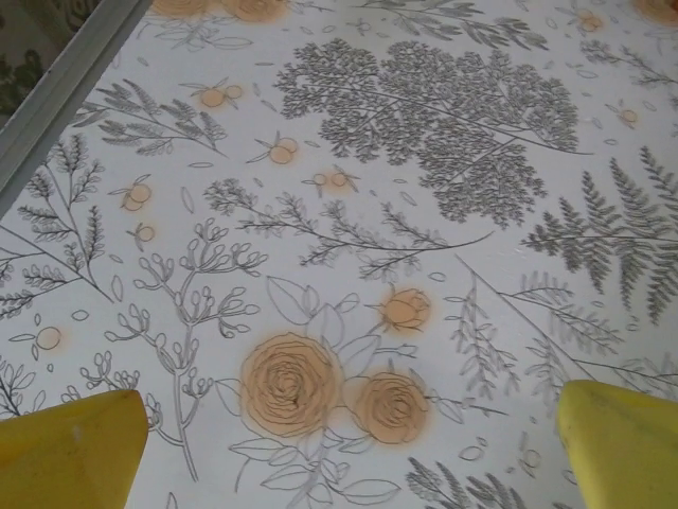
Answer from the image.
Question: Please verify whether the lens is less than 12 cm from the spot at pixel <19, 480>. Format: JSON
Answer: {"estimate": true}

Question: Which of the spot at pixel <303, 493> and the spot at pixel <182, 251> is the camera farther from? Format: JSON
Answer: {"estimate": "spot at pixel <182, 251>"}

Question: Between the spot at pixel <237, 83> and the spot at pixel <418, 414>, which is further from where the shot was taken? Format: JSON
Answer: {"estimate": "spot at pixel <237, 83>"}

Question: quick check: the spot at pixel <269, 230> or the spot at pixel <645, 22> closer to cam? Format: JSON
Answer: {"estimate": "spot at pixel <269, 230>"}

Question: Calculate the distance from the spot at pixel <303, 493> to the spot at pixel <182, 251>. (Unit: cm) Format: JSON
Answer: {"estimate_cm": 10.8}

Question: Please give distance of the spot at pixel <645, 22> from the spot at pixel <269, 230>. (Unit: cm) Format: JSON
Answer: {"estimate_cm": 24.9}

